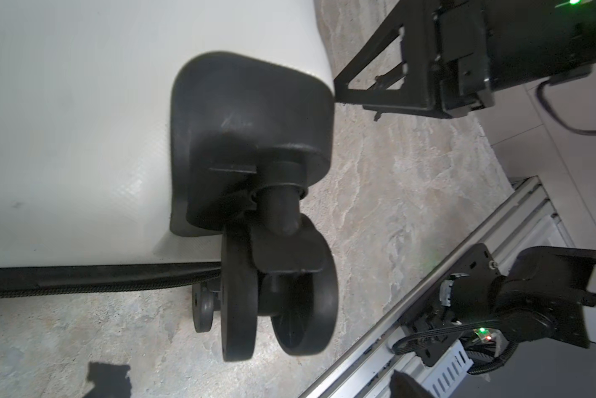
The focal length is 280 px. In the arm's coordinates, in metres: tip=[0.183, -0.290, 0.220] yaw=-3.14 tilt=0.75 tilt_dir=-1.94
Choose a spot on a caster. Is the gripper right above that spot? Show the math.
Caster: at (203, 292)
Going straight down, the gripper lands at: (192, 323)
Gap right in the picture: about 0.006 m
Gap up in the picture: about 0.027 m
Picture right, in the arm's axes = (cos(yaw), sin(yaw)) = (cos(-3.14), sin(-3.14)) = (-1.000, -0.002)
Picture up, in the arm's axes = (-sin(yaw), cos(yaw)) = (0.002, -1.000)
Move = gap right * picture right + gap up * picture up = 0.006 * (-1.000, -0.002) + 0.027 * (0.002, -1.000) = (-0.006, -0.027) m
Target = tip + move = (0.183, -0.290) + (-0.006, -0.027) = (0.177, -0.317) m
Length of the move = sqrt((-0.006)^2 + (-0.027)^2) = 0.028 m
Lined up (within 0.02 m)? 0.028 >= 0.02, so no
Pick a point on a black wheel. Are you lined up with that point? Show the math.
Black wheel: at (240, 274)
Going straight down, the gripper lands at: (192, 323)
Gap right in the picture: about -0.006 m, after correcting for the viewing angle (in raw pixels, the point is right of the landing spot)
Gap up in the picture: about 0.034 m
Picture right, in the arm's axes = (cos(yaw), sin(yaw)) = (cos(-3.14), sin(-3.14)) = (-1.000, -0.002)
Picture up, in the arm's axes = (-sin(yaw), cos(yaw)) = (0.002, -1.000)
Move = gap right * picture right + gap up * picture up = -0.006 * (-1.000, -0.002) + 0.034 * (0.002, -1.000) = (0.006, -0.034) m
Target = tip + move = (0.183, -0.290) + (0.006, -0.034) = (0.189, -0.324) m
Length of the move = sqrt(0.006^2 + (-0.034)^2) = 0.035 m
Lined up (within 0.02 m)? 0.035 >= 0.02, so no
